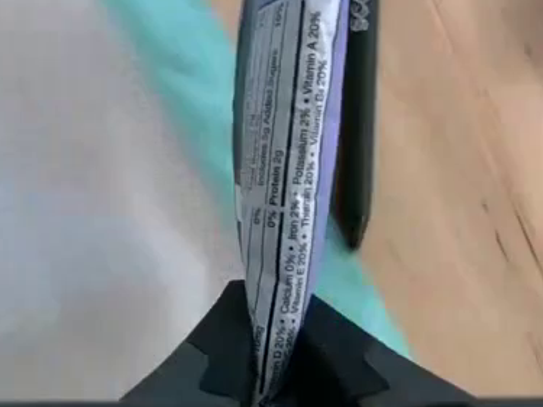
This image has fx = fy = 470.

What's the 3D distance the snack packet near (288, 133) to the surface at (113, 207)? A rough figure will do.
About 91 mm
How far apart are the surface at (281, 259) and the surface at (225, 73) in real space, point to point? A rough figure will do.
About 90 mm
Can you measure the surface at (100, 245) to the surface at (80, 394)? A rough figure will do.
About 49 mm
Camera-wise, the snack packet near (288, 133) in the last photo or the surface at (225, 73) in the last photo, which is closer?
The snack packet near (288, 133) in the last photo
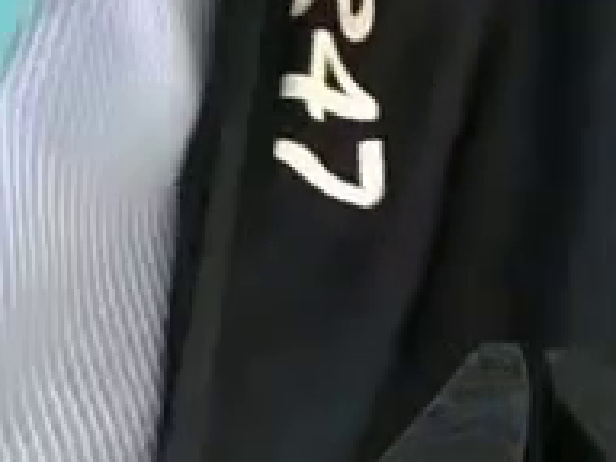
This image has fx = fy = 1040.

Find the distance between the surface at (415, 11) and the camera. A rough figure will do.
About 286 mm
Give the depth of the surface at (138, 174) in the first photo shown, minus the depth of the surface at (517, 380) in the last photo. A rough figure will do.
52 mm
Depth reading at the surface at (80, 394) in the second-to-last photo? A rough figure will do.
About 144 mm
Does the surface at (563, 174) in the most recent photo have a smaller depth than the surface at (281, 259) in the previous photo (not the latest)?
No
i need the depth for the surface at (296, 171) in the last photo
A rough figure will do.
About 260 mm
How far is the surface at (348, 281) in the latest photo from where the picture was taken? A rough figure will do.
About 260 mm
